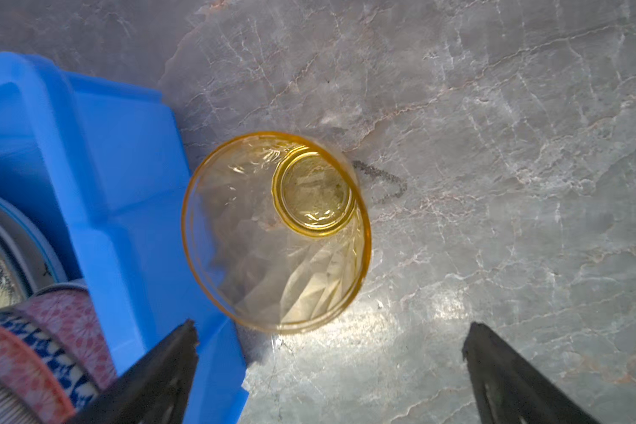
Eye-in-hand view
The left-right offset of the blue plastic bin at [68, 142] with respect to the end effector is 11.2 cm to the left.
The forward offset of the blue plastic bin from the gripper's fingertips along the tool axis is 5.7 cm.
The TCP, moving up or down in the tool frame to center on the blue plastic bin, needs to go 4.4 cm up.
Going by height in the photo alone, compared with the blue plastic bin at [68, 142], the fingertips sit lower.
